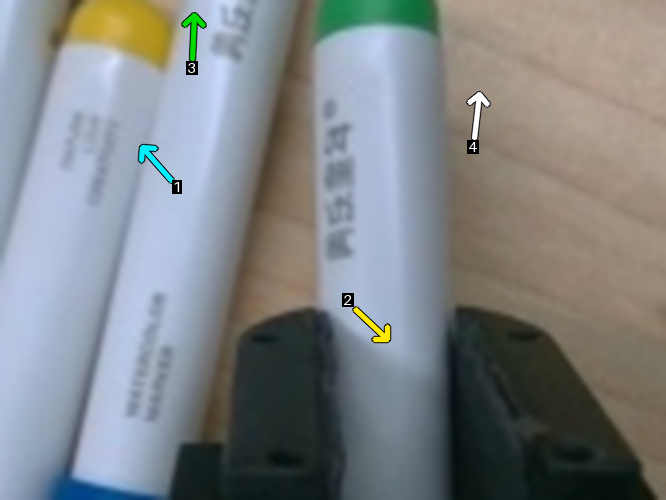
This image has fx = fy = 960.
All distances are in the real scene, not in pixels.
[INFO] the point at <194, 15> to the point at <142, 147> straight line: 18 millimetres.
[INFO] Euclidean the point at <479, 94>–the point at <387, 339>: 53 millimetres.
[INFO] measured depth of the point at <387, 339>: 89 millimetres.
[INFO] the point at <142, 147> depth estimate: 123 millimetres.
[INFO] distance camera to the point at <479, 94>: 130 millimetres.
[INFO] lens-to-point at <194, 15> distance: 124 millimetres.
